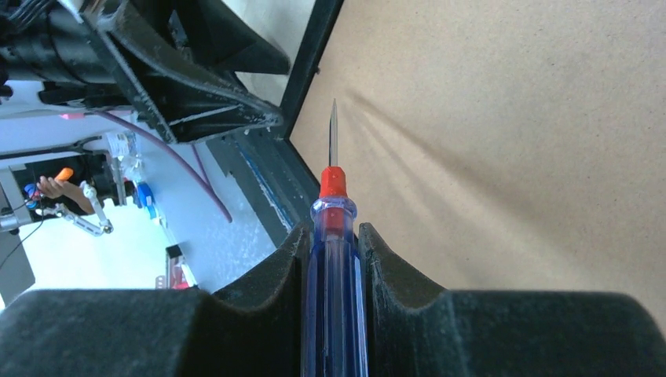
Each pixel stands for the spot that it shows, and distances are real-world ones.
Distance (the spot at column 334, row 117, the spot at column 550, row 75)	13.1 cm
distance between the spot at column 129, row 244 and the spot at column 268, row 246	280.6 cm
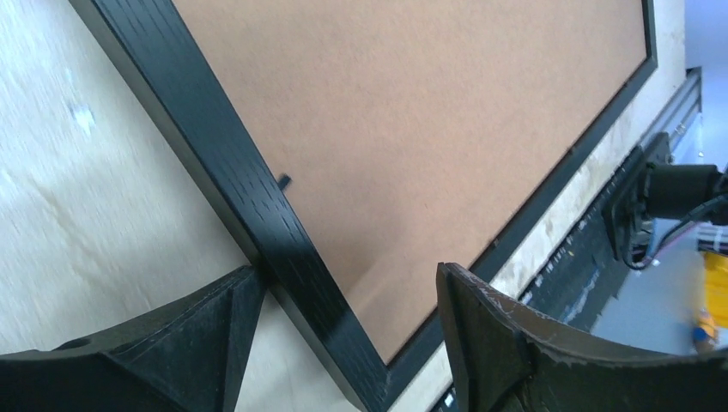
Distance (the spot at column 301, row 70, the spot at column 444, row 142)	8.9 cm
distance between the spot at column 662, row 54 and the spot at column 191, row 328	61.0 cm
